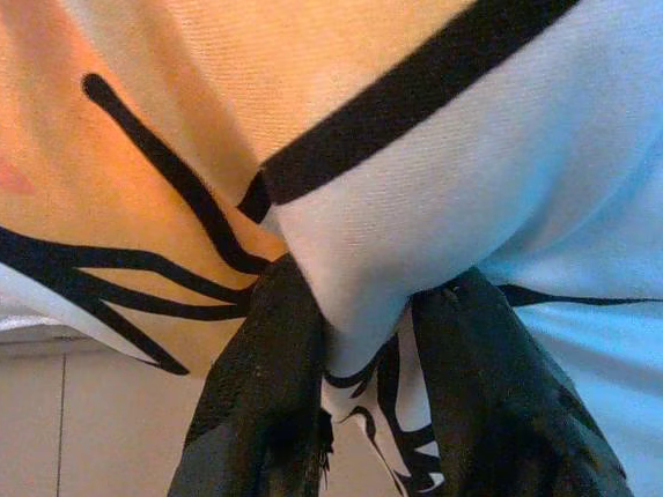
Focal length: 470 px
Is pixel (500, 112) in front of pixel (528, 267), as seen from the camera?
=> Yes.
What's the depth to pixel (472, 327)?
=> 2.7 inches.
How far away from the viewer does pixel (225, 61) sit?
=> 2.4 inches.
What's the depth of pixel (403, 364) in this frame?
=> 3.9 inches.
